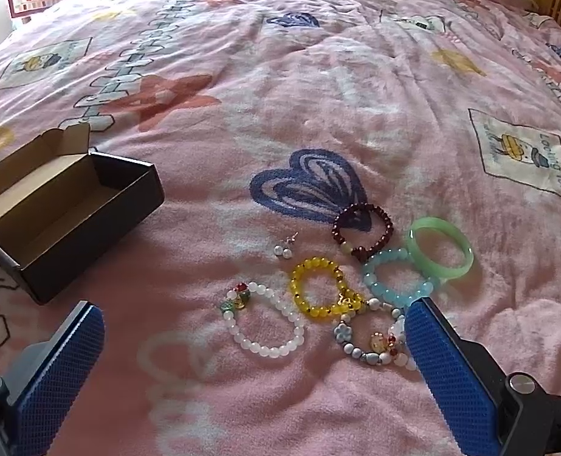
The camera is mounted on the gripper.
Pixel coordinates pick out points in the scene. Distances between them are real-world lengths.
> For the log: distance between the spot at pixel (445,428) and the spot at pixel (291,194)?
roughly 0.260m
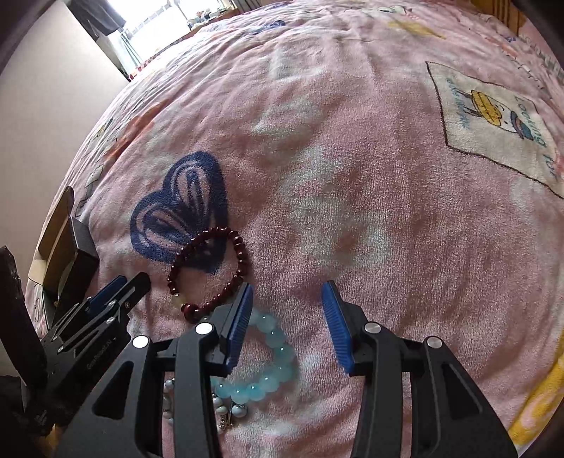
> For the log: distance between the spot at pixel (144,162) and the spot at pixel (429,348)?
roughly 0.307m
